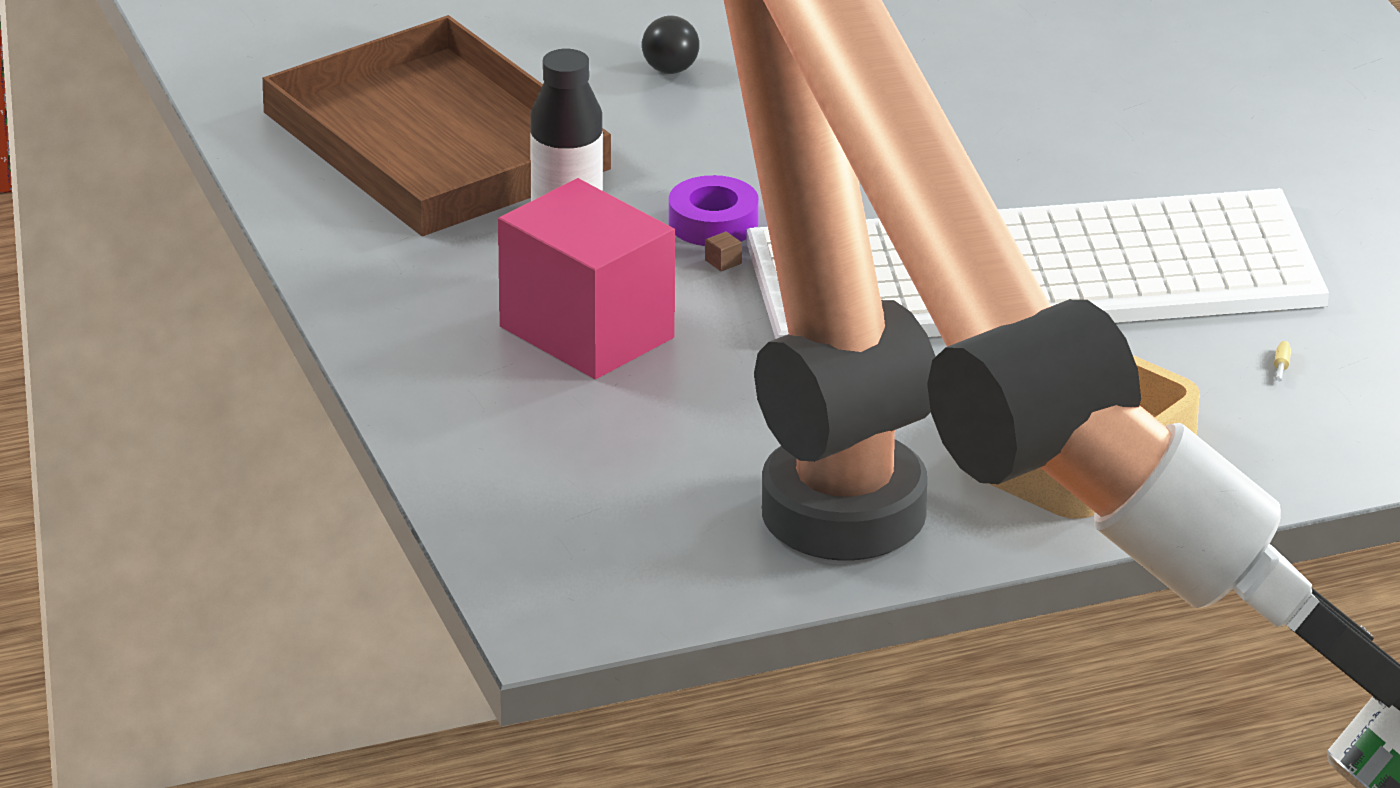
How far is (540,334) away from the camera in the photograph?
3.729m

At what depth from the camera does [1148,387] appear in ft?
12.025

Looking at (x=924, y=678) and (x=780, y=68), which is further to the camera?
(x=924, y=678)

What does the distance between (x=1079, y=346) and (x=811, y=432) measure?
45.4 cm

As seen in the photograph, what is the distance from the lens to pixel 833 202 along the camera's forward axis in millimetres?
3466

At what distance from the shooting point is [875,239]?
3818 mm

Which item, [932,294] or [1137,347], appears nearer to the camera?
[932,294]

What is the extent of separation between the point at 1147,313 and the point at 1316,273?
4.63 inches

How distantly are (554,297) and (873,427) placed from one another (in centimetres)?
29.0

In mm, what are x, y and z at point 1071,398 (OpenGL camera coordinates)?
(193, -2, -3055)

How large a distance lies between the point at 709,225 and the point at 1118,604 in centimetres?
136.3

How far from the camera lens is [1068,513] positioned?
140.90 inches

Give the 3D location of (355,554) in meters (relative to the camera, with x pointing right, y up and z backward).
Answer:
(-0.283, -0.132, -4.827)

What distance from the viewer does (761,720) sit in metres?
4.970

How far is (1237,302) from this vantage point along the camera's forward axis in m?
3.770

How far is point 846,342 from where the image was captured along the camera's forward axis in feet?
11.447

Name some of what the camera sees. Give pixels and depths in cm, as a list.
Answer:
- plug (1282, 359): 371.6 cm

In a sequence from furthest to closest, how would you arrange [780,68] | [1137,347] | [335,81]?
[335,81]
[1137,347]
[780,68]
